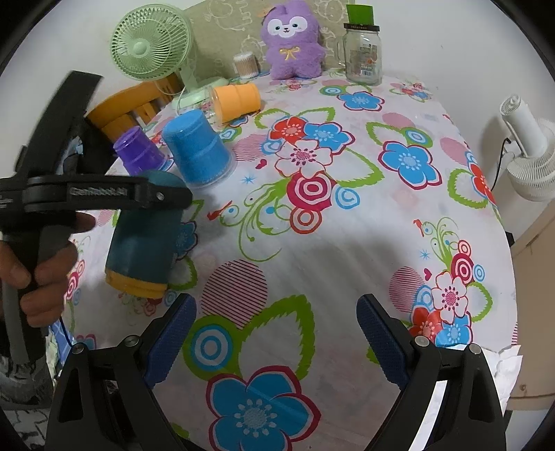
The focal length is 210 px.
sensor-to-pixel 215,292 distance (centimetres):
17.2
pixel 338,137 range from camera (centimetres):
24.3
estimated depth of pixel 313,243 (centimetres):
17.7
